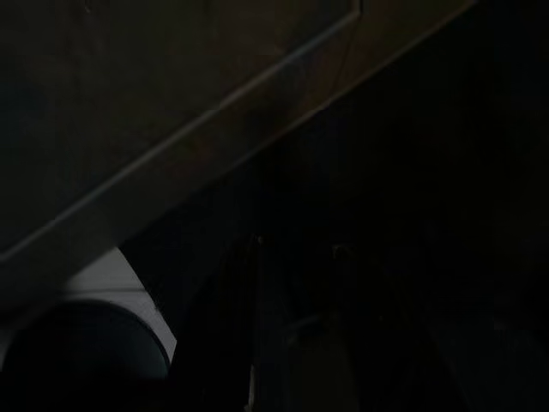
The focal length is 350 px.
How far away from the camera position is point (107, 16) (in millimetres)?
163

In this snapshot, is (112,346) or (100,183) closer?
(100,183)

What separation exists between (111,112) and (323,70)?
0.28 m

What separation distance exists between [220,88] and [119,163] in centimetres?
11.4

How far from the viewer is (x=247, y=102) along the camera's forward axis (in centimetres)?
37.1

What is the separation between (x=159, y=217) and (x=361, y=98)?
43.3cm

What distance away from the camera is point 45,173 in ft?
0.82

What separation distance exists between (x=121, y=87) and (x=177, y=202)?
1.395ft

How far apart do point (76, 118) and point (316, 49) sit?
0.24 m

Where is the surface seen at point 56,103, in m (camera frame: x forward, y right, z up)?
(0.193, -0.124, 0.057)

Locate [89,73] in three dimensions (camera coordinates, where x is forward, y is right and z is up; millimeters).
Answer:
(189, -103, 72)

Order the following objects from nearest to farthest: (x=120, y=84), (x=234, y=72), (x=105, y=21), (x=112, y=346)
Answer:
(x=105, y=21) < (x=120, y=84) < (x=234, y=72) < (x=112, y=346)

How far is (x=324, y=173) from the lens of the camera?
0.64 meters

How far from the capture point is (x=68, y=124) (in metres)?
0.22

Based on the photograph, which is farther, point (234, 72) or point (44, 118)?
point (234, 72)

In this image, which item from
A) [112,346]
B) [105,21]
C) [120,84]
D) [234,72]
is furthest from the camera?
[112,346]

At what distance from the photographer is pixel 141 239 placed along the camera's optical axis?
64.6 cm

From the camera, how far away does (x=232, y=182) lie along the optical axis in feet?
2.11

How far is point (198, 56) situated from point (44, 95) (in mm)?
100

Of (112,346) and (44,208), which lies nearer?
(44,208)

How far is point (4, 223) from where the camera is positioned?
0.28 m

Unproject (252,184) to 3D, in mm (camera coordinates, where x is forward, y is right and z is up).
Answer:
(643, -43, 37)

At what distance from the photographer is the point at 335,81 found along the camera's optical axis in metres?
0.51
